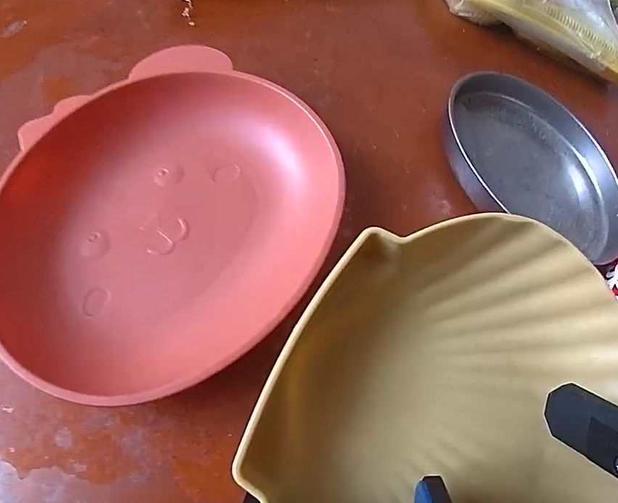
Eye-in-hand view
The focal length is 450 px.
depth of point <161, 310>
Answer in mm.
167 mm
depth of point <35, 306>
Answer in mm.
150 mm
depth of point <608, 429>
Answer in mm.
98 mm
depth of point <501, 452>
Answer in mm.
127 mm
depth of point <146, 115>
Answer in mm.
193 mm
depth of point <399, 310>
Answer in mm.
131 mm
